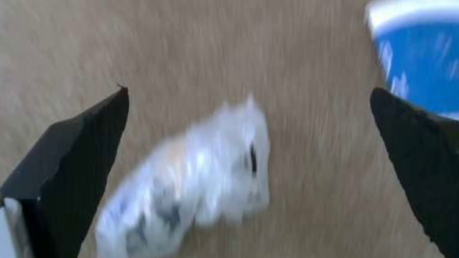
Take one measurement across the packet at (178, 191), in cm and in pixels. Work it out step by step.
Physical span ≈ 15.8 cm
Opposite edges: (94, 237), (269, 143)
Apparent span = √((269 - 94)² + (237 - 143)²) = 199 px
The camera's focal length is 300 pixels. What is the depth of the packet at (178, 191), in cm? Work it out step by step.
Depth = focal length × physical span / apparent span = 300 × 15.8 / 199 = 23.8 cm
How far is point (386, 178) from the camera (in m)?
0.272
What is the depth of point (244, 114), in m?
0.259
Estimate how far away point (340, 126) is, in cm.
29.0
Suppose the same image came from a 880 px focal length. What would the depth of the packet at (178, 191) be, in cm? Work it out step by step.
Depth = focal length × physical span / apparent span = 880 × 15.8 / 199 = 69.9 cm
